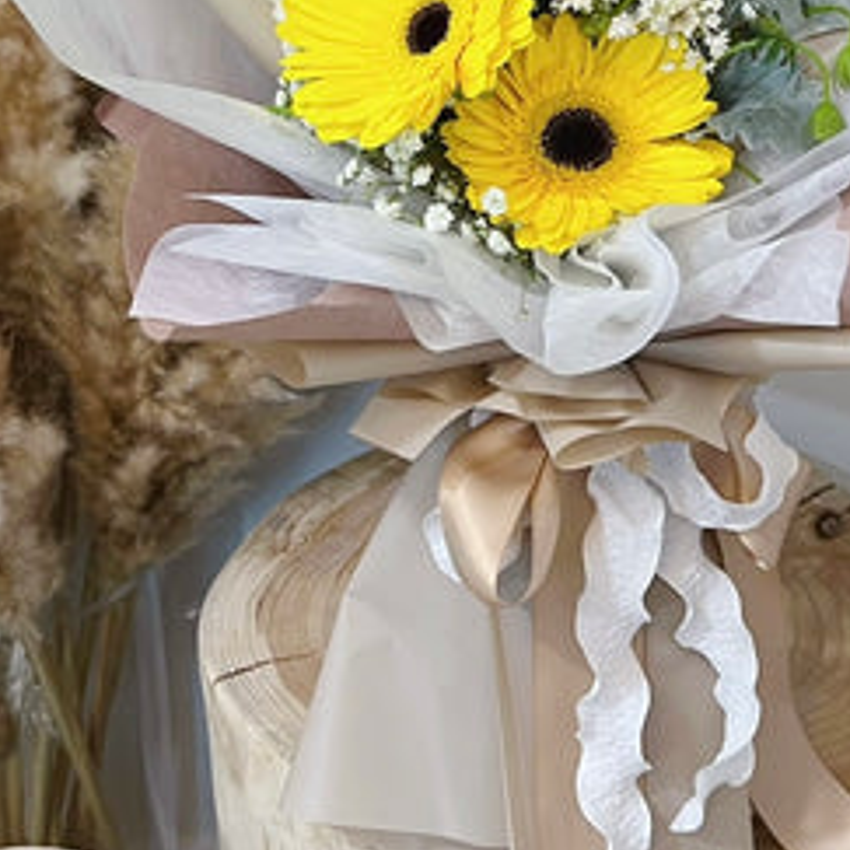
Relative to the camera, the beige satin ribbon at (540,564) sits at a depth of 100 cm.
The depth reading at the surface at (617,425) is 97 cm.
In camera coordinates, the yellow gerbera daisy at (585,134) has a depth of 96 cm.
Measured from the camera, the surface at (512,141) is 95 cm away.
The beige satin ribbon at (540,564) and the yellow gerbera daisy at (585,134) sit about 17 cm from each other.
